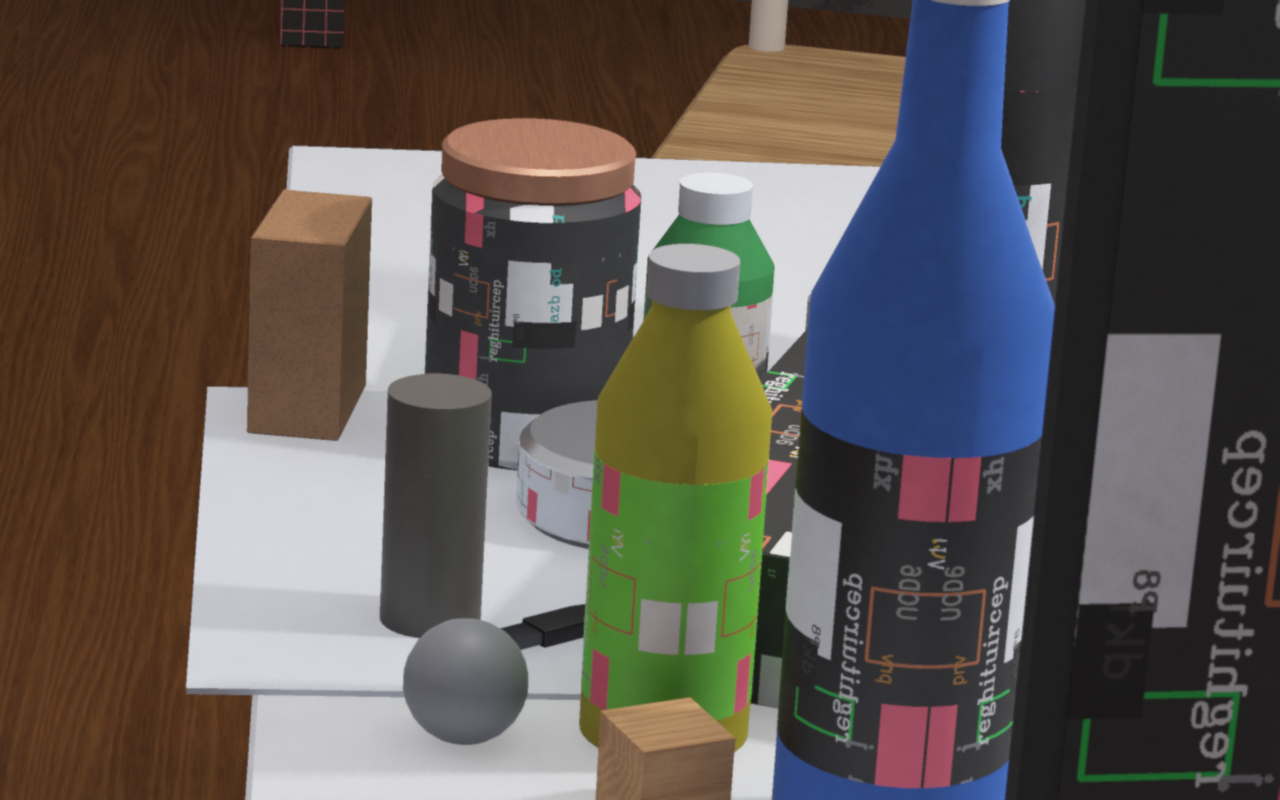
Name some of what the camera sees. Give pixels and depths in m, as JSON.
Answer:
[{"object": "bottle", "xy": [678, 504], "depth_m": 1.190}, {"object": "cylinder", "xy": [434, 501], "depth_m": 1.291}]

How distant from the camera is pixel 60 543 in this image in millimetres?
3008

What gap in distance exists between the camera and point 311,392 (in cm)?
148.6

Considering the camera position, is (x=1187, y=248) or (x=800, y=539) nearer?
(x=1187, y=248)

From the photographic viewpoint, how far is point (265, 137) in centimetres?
418.1

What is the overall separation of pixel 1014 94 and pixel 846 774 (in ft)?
1.47

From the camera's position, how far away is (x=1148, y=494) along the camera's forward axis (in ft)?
2.44

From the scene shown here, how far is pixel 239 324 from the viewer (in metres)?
3.56

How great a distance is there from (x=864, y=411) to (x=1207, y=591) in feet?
1.14

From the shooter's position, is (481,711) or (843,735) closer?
(843,735)

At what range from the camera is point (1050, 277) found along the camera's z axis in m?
1.53

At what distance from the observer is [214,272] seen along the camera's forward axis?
12.153 feet

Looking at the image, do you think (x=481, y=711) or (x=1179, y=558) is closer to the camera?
(x=1179, y=558)

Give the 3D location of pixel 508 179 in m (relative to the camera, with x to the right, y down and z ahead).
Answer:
(-0.052, -0.087, 1.430)

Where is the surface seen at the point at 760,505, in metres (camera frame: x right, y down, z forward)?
(0.040, 0.035, 1.209)

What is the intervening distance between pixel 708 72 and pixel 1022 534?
348.4 cm

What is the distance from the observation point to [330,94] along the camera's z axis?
4.37m

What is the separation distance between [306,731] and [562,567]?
17.3 cm
